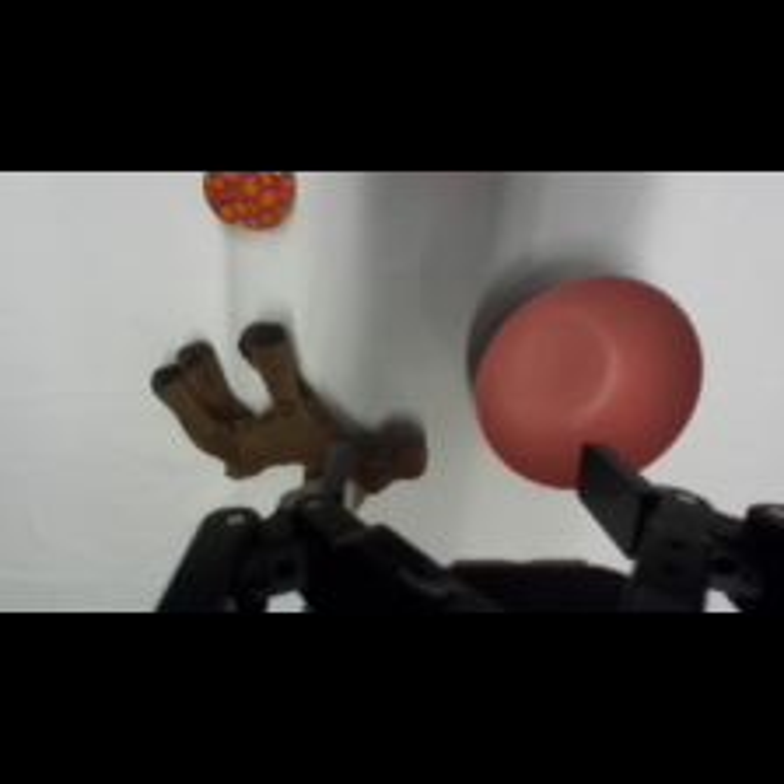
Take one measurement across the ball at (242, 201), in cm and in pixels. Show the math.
Real span ≈ 6.3 cm
Endpoints: (208, 201), (292, 201)
Span in the image = 292 - 208 = 84 px
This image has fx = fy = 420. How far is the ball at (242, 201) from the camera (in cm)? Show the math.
Depth = focal length × real span / span in the image = 420 × 6.3 / 84 = 31.5 cm
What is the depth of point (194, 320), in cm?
37.3
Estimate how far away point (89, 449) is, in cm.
41.0
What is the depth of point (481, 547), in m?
0.441
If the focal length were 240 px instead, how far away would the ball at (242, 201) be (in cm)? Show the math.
Depth = focal length × real span / span in the image = 240 × 6.3 / 84 = 18.0 cm
